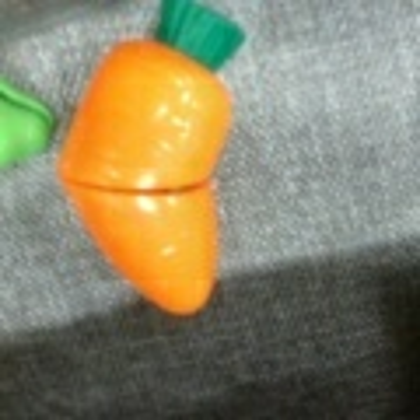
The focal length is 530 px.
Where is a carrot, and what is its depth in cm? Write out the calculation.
Position in the image: (152, 124)
Opposite edges: (69, 143), (215, 161)
Span in pixels = √((215 − 69)² + (161 − 143)²) = 147 px
Physical span ≈ 3.4 cm
Distance = focal length × physical span ÷ span in pixels = 530 × 3.4 ÷ 147 = 12.3 cm
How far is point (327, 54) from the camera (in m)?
0.144
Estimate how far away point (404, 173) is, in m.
0.151
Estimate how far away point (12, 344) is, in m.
0.161
